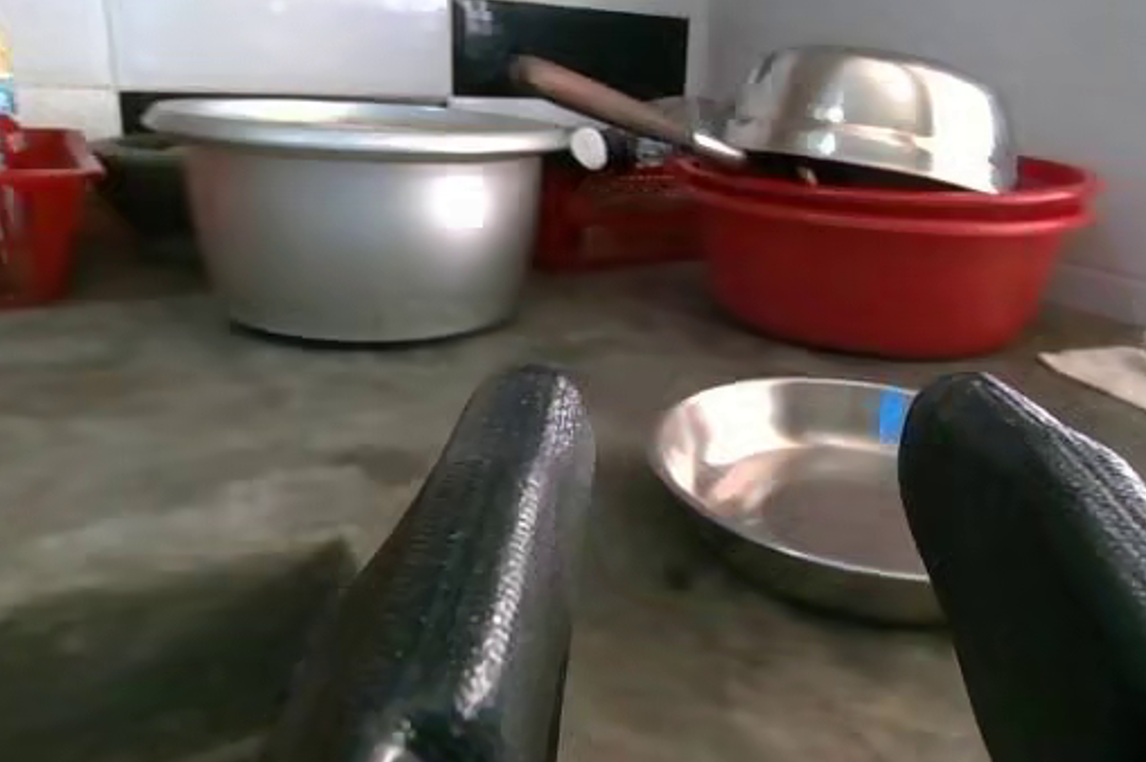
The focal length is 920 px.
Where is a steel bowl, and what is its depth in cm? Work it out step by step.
Location: (831, 104)
Edges: (743, 88), (1009, 135)
Size in the image = √((1009 - 743)² + (135 - 88)²) = 270 px
True size ≈ 17.0 cm
Depth = focal length × true size / size in the image = 920 × 17.0 / 270 = 57.9 cm
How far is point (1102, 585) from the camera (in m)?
0.065
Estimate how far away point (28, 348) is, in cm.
48.8
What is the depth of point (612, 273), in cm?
73.6
